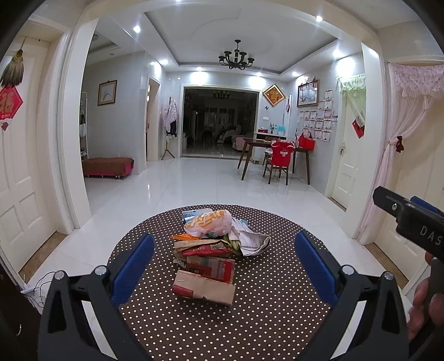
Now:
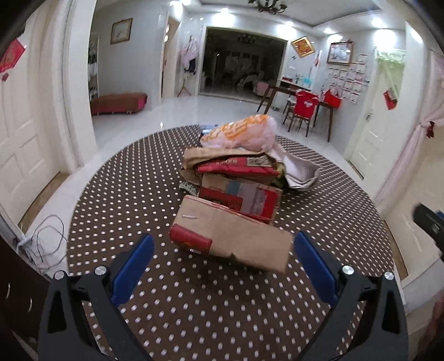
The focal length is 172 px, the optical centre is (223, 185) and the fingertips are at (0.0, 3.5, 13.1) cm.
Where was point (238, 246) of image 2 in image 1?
[206, 293]
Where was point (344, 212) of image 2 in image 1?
[293, 262]
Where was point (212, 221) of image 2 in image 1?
[192, 282]
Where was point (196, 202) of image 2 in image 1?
[183, 273]
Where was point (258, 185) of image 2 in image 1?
[220, 259]
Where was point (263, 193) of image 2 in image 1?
[223, 263]
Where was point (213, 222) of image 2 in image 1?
[193, 283]
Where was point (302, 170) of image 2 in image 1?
[255, 240]
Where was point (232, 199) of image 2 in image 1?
[205, 268]
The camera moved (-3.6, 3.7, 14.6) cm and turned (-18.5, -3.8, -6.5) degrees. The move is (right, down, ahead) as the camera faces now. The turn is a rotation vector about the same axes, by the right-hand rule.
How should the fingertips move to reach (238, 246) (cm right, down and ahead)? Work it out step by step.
Same point in image 1: (206, 293)
Lens distortion: too large to triangulate
Depth ≈ 12.9 cm
Right of the camera ≈ 1.2 cm
Down from the camera ≈ 4.8 cm
From the fingertips = (right, down, depth) - fingertips = (1.2, 4.8, 12.9) - (0.0, 3.5, 13.1) = (1.2, 1.3, -0.2) cm
Between the fingers? maybe
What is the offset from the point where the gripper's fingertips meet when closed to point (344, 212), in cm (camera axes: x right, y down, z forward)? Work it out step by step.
Same point in image 1: (293, 262)
Lens distortion: too large to triangulate
Depth ≈ 25.0 cm
Right of the camera ≈ 21.9 cm
Down from the camera ≈ 4.9 cm
From the fingertips = (right, down, depth) - fingertips = (21.9, 4.9, 25.0) - (0.0, 3.5, 13.1) = (21.9, 1.4, 11.9) cm
Between the fingers? no
